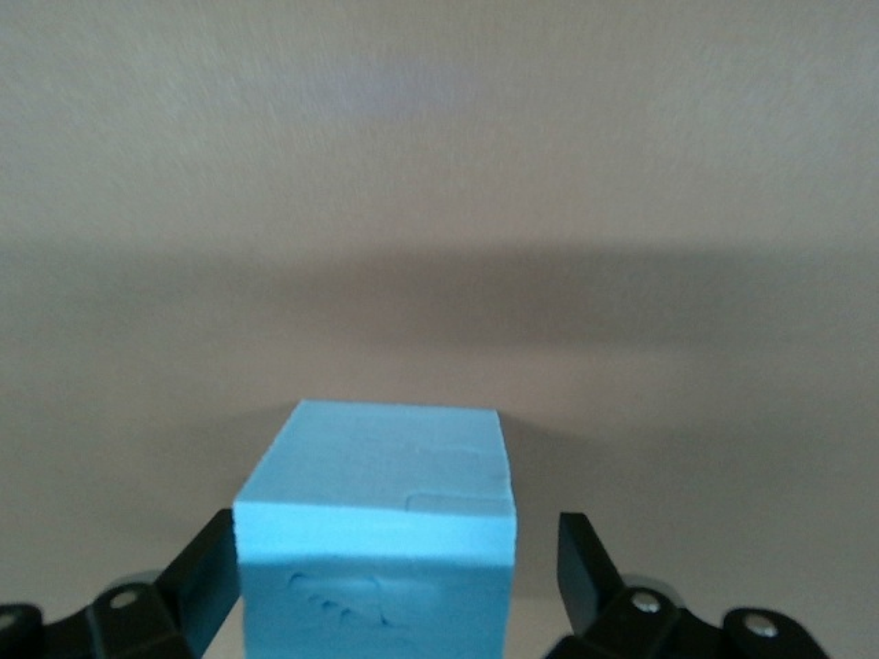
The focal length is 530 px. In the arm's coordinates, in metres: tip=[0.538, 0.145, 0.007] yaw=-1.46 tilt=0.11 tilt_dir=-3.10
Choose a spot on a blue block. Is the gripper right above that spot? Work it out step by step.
Blue block: pixel (374, 514)
Going straight down, the gripper lands at: (407, 525)
Gap right in the picture: about -0.003 m
Gap up in the picture: about 0.034 m
Picture right, in the arm's axes = (cos(yaw), sin(yaw)) = (cos(-1.46), sin(-1.46)) = (0.111, -0.994)
Picture up, in the arm's axes = (-sin(yaw), cos(yaw)) = (0.994, 0.111)
Move = gap right * picture right + gap up * picture up = -0.003 * (0.111, -0.994) + 0.034 * (0.994, 0.111) = (0.033, 0.007) m
New position = tip + move = (0.538, 0.145) + (0.033, 0.007) = (0.571, 0.152) m
Distance to move = sqrt(0.033^2 + 0.007^2) = 0.034 m
Lined up (within 0.02 m)? 0.034 >= 0.02, so no
